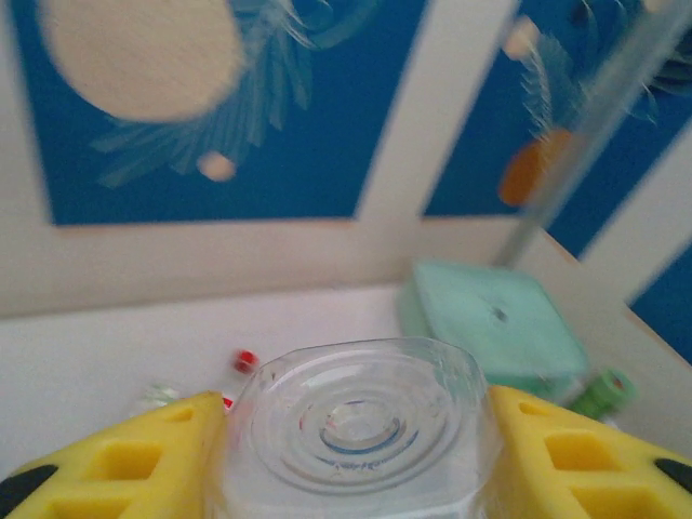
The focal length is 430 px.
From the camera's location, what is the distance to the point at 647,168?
67.9 centimetres

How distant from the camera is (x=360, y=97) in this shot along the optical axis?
0.547m

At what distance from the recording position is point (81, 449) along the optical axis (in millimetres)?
67

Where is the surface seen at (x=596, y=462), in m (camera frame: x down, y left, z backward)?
(0.033, -0.040, -0.068)

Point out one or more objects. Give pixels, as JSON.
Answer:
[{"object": "clear bottle", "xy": [361, 416]}]

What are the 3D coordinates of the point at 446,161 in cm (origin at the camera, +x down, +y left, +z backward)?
(-15.6, -16.0, -68.2)

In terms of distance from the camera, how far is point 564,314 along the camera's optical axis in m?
0.821

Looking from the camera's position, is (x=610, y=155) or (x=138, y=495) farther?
(x=610, y=155)

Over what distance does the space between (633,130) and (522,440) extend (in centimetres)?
80.4

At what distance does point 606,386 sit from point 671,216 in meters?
0.290

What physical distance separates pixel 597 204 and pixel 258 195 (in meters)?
0.593

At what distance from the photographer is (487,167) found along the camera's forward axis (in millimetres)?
728

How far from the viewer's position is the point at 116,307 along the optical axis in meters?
0.609

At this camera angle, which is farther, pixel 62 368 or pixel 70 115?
pixel 62 368

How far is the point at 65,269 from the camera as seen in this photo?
1.792 ft

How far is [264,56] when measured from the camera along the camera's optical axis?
0.467 m

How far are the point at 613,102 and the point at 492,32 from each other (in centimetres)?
29.1

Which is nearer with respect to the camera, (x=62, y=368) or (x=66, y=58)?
(x=66, y=58)
